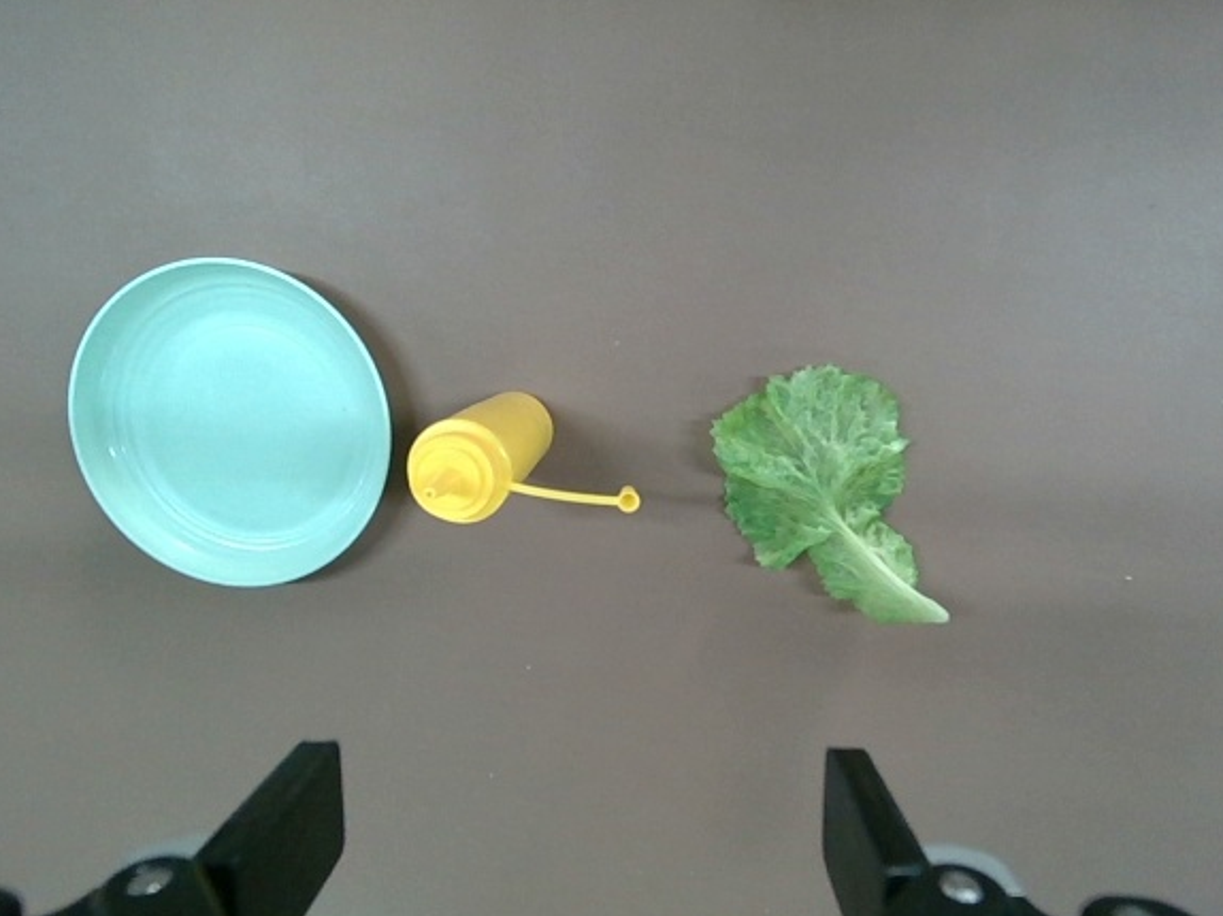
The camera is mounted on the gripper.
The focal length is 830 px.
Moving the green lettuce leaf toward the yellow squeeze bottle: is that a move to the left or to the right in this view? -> left
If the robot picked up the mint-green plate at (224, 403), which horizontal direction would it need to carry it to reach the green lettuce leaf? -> right
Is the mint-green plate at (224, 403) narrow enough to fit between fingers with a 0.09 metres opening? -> nope
